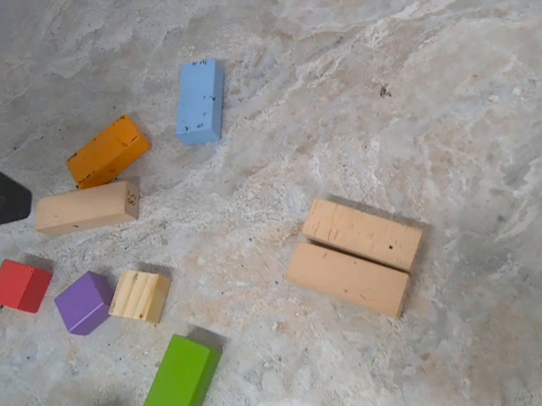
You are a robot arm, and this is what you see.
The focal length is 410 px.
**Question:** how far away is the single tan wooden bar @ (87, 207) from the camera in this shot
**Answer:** 34.7 cm

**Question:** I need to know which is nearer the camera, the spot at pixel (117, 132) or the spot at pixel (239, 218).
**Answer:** the spot at pixel (239, 218)

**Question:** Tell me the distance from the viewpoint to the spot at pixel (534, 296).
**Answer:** 21.2 cm

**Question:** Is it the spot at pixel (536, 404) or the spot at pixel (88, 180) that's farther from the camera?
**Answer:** the spot at pixel (88, 180)

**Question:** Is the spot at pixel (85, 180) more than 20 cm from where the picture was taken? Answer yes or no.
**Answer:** yes

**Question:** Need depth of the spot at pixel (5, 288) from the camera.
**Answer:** 34.5 cm

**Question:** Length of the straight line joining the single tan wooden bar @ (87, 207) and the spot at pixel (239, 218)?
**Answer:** 11.5 cm

